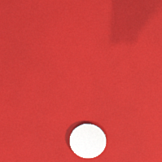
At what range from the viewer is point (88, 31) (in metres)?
0.232

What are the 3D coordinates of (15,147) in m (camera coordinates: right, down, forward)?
(-0.033, 0.034, 0.250)

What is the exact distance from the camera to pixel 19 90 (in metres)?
0.242

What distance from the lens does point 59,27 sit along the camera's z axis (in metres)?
0.233

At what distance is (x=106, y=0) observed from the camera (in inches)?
8.97

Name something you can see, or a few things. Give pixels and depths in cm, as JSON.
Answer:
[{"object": "coin", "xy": [88, 140], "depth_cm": 24.4}]

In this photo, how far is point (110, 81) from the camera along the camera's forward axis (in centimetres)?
23.7

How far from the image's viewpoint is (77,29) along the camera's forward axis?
0.232 meters

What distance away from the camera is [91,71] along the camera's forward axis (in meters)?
0.237

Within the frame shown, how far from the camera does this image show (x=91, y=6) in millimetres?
229
